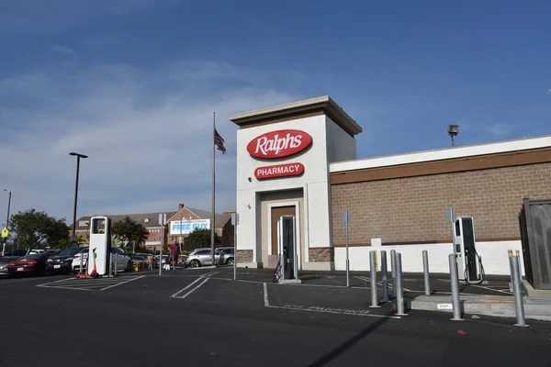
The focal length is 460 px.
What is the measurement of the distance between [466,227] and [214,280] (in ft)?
32.6

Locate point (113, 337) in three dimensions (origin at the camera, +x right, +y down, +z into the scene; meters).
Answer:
(-2.54, 2.41, 7.19)

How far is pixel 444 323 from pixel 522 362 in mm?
3014

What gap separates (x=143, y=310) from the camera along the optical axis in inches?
408

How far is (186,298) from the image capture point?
12.8m

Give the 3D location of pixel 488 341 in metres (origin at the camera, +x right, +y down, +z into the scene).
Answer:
(3.20, 2.38, 6.91)

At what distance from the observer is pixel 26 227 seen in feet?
195

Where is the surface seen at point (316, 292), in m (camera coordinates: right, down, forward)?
(1.26, 3.36, 14.19)

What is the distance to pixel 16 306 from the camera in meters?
11.1

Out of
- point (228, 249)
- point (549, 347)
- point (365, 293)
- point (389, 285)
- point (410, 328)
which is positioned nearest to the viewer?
point (549, 347)

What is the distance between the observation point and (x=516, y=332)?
766 centimetres

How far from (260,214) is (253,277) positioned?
279 inches

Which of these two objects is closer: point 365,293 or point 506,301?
point 506,301

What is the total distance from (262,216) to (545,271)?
17042 millimetres

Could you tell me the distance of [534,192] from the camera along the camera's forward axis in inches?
782

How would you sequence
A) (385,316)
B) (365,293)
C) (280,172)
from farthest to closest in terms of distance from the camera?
1. (280,172)
2. (365,293)
3. (385,316)

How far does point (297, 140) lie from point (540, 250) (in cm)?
1539

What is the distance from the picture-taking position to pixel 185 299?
12617 millimetres

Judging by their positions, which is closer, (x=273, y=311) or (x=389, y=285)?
(x=273, y=311)

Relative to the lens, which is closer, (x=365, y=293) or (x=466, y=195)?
(x=365, y=293)

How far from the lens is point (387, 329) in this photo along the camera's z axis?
8000 millimetres

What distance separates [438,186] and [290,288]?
1031 centimetres

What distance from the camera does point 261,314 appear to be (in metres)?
9.95
